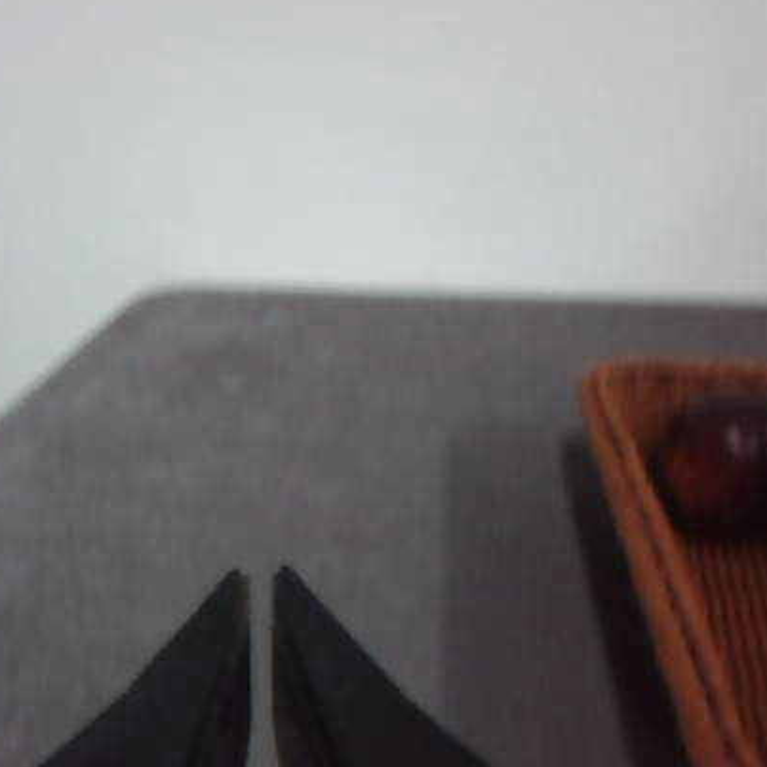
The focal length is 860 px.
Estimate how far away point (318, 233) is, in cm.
73.5
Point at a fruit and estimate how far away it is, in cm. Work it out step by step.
Location: (735, 461)
Edges: (734, 394), (734, 530)
Apparent span = 530 - 394 = 136 px
Physical span ≈ 5.6 cm
Depth = focal length × physical span / apparent span = 860 × 5.6 / 136 = 35.4 cm
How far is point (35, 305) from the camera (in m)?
0.80
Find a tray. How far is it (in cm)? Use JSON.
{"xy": [752, 619], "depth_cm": 32.6}
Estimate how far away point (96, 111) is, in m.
0.73
